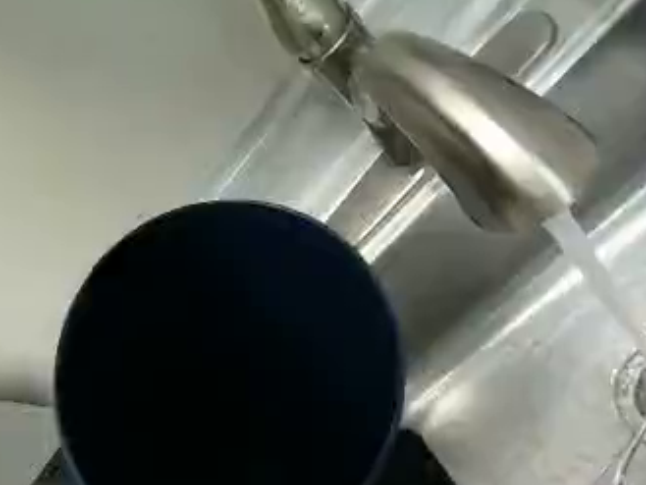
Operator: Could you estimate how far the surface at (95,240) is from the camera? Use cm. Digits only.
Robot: 47.8
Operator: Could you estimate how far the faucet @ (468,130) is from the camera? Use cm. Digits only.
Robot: 21.2
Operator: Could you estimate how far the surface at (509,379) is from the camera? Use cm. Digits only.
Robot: 53.8
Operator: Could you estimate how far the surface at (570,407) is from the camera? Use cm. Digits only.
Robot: 50.2
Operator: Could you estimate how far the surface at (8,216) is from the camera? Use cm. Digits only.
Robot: 41.8
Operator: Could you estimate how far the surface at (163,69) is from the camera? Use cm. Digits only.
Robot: 42.6
